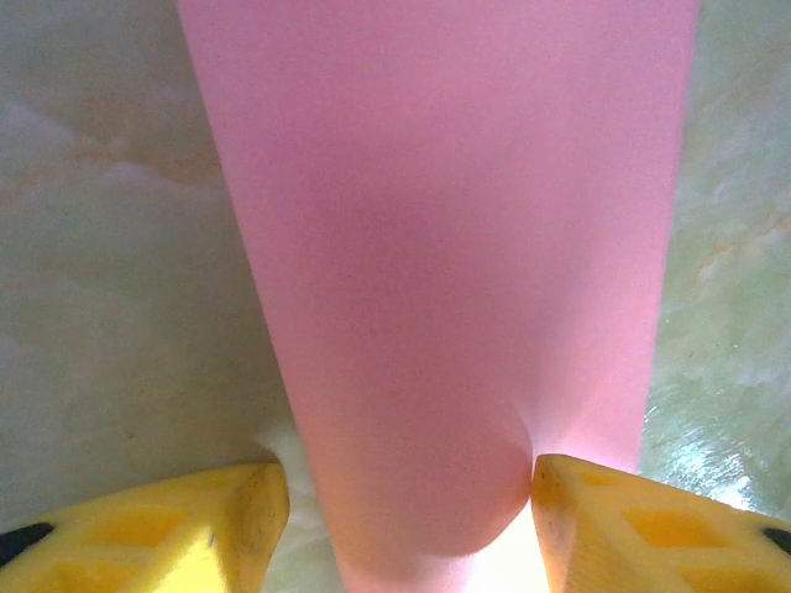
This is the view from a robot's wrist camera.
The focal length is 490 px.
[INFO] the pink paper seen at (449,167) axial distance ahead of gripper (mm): 12
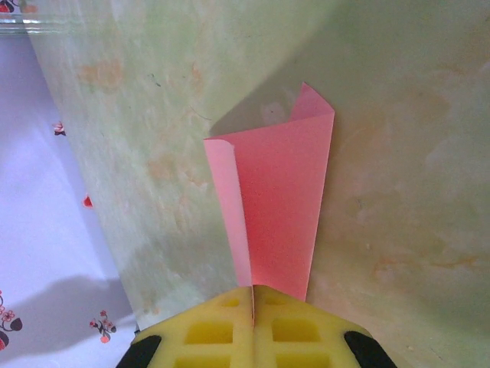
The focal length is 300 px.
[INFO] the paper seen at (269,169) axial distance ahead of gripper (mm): 26
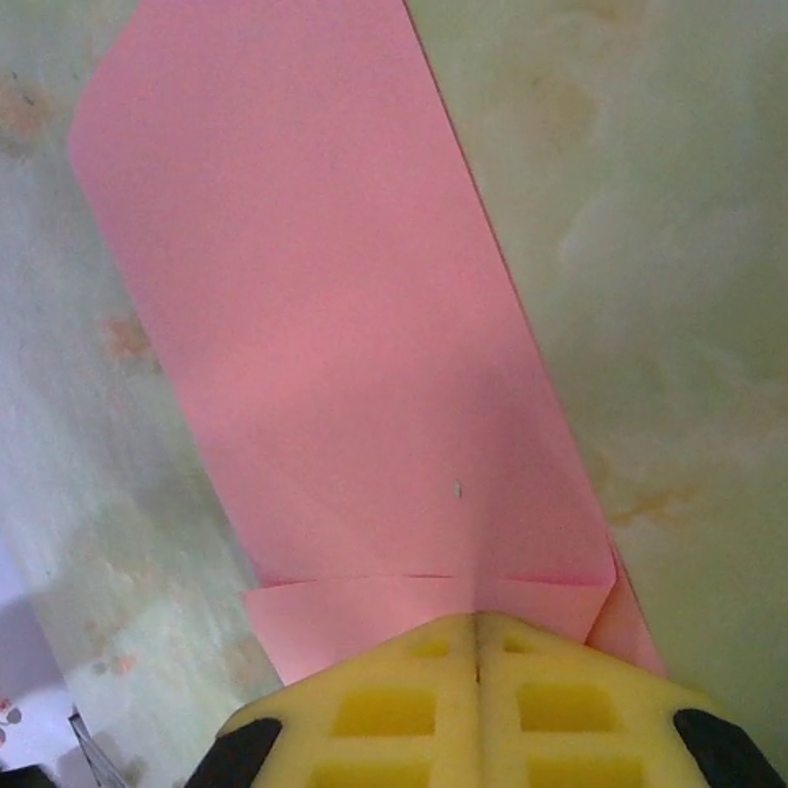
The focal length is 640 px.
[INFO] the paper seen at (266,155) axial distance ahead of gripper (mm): 31
